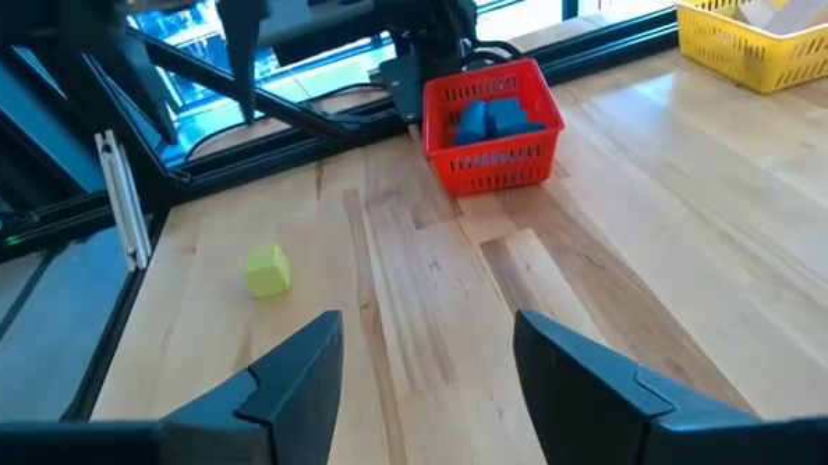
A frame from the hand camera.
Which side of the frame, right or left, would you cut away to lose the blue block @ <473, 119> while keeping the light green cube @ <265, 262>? Right
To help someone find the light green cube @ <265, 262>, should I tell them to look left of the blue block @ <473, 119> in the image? Yes
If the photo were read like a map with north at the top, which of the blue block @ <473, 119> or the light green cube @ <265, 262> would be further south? The light green cube
